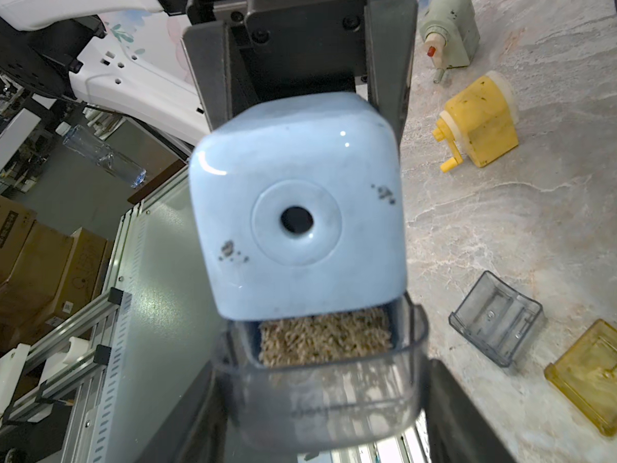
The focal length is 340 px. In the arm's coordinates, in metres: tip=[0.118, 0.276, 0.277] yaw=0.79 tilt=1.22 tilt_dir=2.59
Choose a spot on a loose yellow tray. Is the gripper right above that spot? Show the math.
Loose yellow tray: pixel (604, 377)
Where the gripper would land: (336, 377)
Gap right in the picture ~ 0.079 m
Gap up in the picture ~ 0.041 m
Picture right, in the arm's axes = (cos(yaw), sin(yaw)) = (cos(0.79), sin(0.79)) = (0.704, 0.710)
Picture up, in the arm's axes = (-sin(yaw), cos(yaw)) = (-0.710, 0.704)
Move = gap right * picture right + gap up * picture up = 0.079 * (0.704, 0.710) + 0.041 * (-0.710, 0.704) = (0.027, 0.085) m
New position = tip + move = (0.118, 0.276) + (0.027, 0.085) = (0.145, 0.361) m
Distance to move = sqrt(0.027**2 + 0.085**2) = 0.089 m
Lined up (within 0.02 m)? 0.089 >= 0.02, so no
